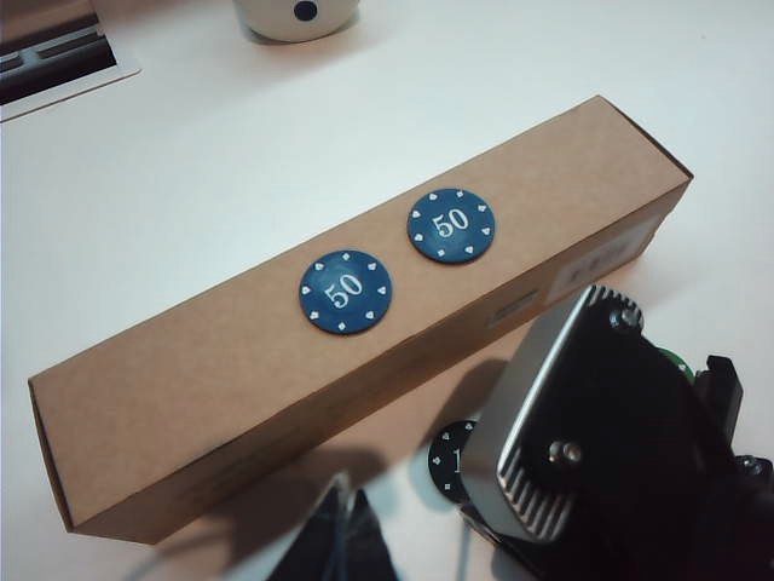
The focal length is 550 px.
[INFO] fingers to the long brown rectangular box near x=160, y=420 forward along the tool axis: 9.2 centimeters
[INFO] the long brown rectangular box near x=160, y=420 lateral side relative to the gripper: left
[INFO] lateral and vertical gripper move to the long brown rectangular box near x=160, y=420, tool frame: 8.1 centimeters left, then 6.3 centimeters down
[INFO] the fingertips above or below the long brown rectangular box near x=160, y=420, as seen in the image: below
